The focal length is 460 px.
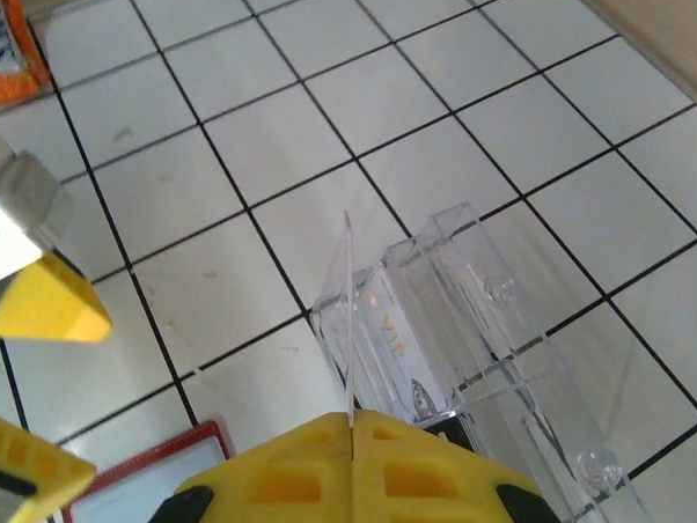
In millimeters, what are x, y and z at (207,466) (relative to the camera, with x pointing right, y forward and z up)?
(-89, 284, -130)

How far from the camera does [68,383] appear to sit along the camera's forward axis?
0.308 meters

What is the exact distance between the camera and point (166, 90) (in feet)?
1.356

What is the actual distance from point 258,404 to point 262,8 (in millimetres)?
384

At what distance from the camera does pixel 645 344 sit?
0.327 meters

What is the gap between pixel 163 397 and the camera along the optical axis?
30.6 cm

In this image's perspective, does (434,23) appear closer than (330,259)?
No

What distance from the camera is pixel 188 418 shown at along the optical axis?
11.82 inches

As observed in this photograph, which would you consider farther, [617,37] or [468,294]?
[617,37]

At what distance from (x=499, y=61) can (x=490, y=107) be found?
57mm

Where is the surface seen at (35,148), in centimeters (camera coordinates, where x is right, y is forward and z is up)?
(-26.9, 38.6, 9.7)

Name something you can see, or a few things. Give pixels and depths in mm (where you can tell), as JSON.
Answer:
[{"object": "VIP card", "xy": [389, 333], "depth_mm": 274}, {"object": "thin pale card", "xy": [349, 322]}, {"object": "clear plastic box", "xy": [479, 322]}]

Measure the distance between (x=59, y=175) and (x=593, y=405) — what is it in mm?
446

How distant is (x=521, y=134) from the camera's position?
39.9 centimetres

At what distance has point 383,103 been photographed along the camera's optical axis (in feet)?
1.348

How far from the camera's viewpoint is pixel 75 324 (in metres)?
0.255

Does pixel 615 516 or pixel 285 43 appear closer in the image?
pixel 615 516

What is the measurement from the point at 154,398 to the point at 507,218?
29.4 cm
